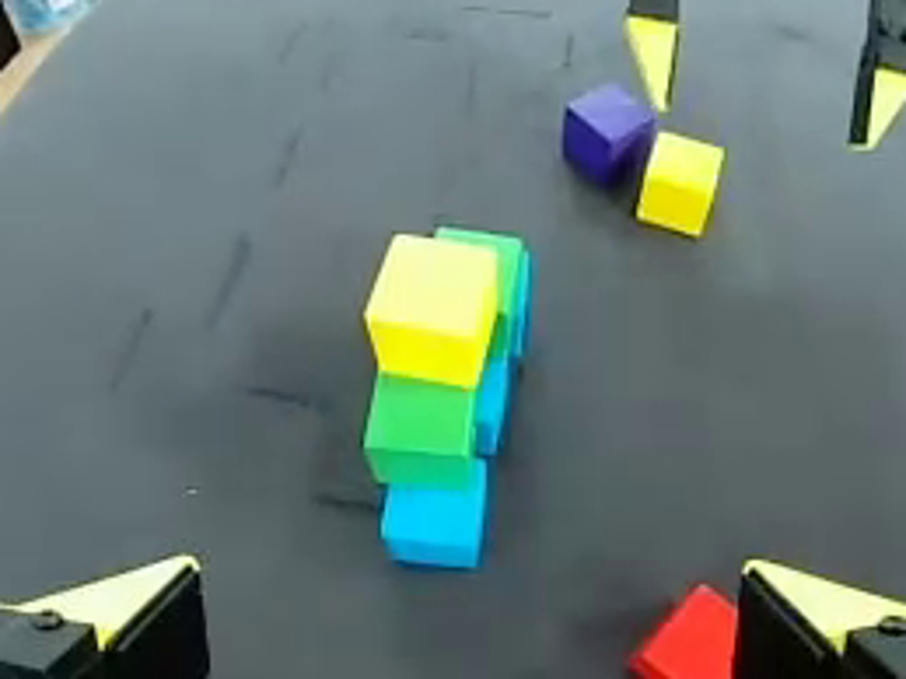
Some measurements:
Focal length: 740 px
The camera sees the yellow cube located at (428, 313) at a depth of 19.6cm.
The width across the yellow cube located at (428, 313) works out to 3.3cm.
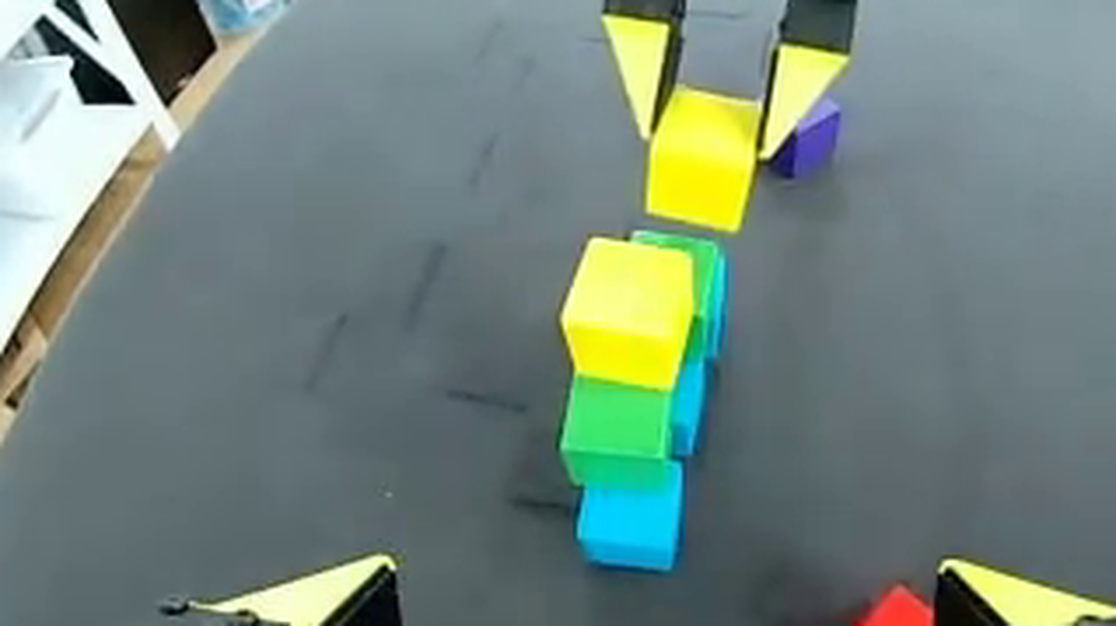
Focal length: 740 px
The camera sees the purple cube located at (813, 145) at a depth of 33.4cm.
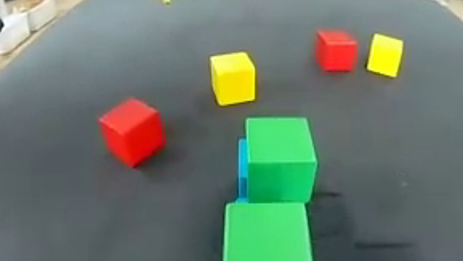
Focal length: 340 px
The camera sees the red cube located at (133, 130) at a depth of 20.7cm.
